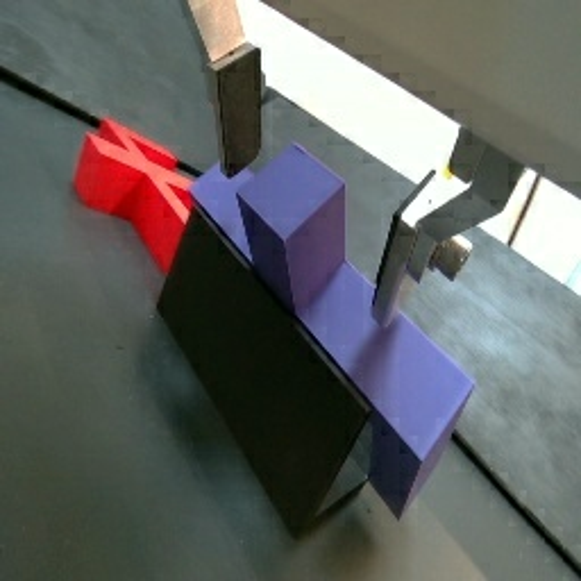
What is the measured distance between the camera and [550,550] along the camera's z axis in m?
0.26

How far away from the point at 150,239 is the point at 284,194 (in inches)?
5.75

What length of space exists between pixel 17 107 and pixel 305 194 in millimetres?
305

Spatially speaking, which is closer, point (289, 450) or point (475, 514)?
point (289, 450)

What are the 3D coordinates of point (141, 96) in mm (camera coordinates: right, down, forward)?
(-177, -184, 439)

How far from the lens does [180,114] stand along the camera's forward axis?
1.594ft

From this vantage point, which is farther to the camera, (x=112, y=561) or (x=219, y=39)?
(x=219, y=39)

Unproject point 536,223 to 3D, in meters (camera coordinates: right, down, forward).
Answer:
(0.328, -0.067, 0.455)

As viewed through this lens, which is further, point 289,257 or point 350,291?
point 350,291

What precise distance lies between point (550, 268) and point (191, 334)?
0.47 meters

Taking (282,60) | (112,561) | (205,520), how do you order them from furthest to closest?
1. (282,60)
2. (205,520)
3. (112,561)

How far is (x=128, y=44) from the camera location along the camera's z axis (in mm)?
430

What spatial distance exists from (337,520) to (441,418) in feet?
0.21

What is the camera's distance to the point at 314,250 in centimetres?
13.7

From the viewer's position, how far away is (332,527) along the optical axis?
15.1 cm

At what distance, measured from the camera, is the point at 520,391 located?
0.33 m

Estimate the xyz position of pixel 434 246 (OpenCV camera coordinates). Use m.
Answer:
(0.043, -0.010, 0.102)

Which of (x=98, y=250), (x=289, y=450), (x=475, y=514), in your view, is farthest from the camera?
(x=475, y=514)

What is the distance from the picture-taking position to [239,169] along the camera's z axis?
0.16 m

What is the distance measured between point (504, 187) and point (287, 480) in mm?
106

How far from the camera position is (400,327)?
0.453 ft

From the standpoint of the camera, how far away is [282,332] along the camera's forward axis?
0.15 metres

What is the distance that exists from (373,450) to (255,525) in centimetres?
5.2
